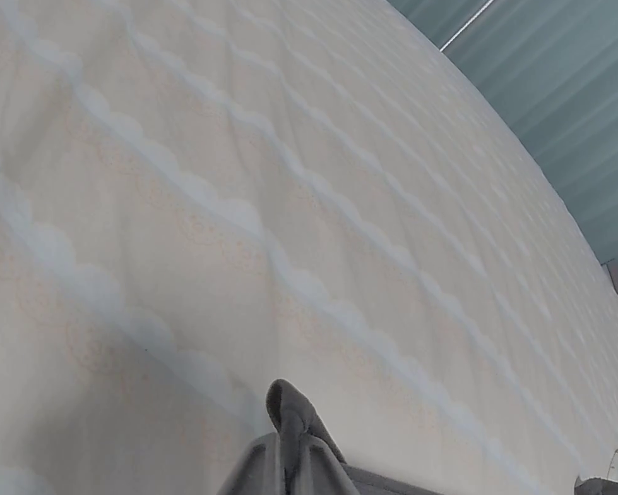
From this vantage point, how far off is the spot at pixel 66,95, in mm?
150 millimeters
Range to the spot at pixel 258,263, in mm?
169 millimeters
What's the camera depth reading for the spot at pixel 365,399, in mm?
166 millimeters
Of the spot at pixel 374,441 and the spot at pixel 214,452, which one is farther from the camera?
the spot at pixel 374,441
how far away is the spot at pixel 12,330 from the camera in this shot
Measure in mm.
92 millimeters
how far is the spot at pixel 214,452 from the spot at pixel 66,95 in real life
Measure in mm.
200 millimeters
Work out how far the spot at pixel 442,387 is from the camera's viewpoint. Measure in mm.
204 millimeters
Let me check the distance from the spot at pixel 374,441 to the spot at pixel 442,387. Measure in mm.
74 millimeters
